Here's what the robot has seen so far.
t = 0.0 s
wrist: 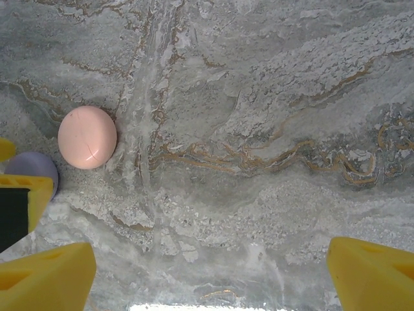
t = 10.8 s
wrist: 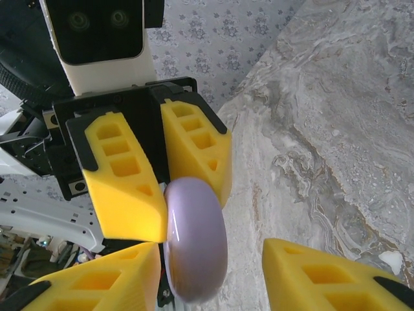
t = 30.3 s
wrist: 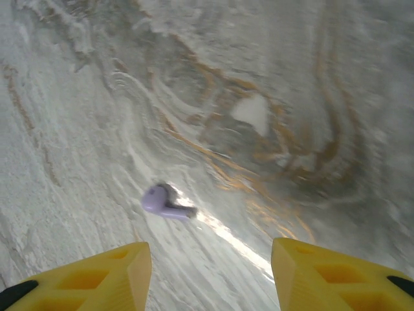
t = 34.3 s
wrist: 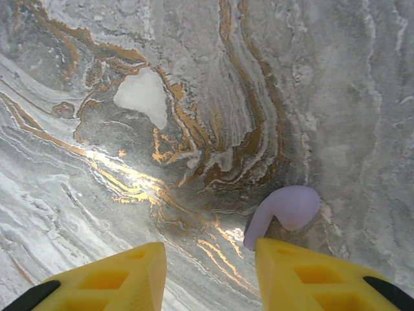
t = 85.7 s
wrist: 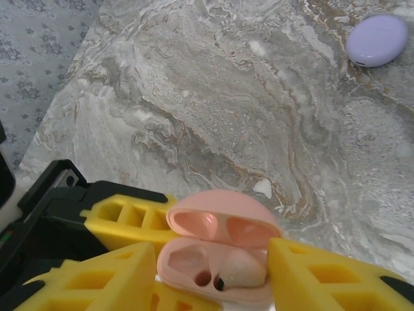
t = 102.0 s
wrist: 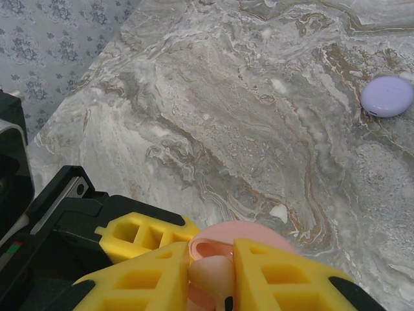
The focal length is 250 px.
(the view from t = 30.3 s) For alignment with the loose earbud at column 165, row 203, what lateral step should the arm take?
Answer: Left by 1.1 inches.
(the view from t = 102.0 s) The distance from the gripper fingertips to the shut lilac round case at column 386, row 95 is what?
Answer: Approx. 11.3 inches.
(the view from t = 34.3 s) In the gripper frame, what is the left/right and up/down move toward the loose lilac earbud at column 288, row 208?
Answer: Right by 1.1 inches and up by 0.7 inches.
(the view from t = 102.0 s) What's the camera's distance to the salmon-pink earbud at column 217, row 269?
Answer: Approx. 3.4 inches.
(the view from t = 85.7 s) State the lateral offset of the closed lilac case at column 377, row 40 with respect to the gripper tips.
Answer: Right by 6.2 inches.
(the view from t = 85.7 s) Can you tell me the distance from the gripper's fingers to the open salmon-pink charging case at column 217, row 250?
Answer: Approx. 0.3 inches.
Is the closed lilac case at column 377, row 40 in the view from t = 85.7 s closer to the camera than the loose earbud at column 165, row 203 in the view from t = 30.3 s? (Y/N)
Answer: N.
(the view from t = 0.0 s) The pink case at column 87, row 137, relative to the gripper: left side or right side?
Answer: Left.
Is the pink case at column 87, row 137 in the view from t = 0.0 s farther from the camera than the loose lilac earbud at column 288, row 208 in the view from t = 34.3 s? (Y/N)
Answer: Y.
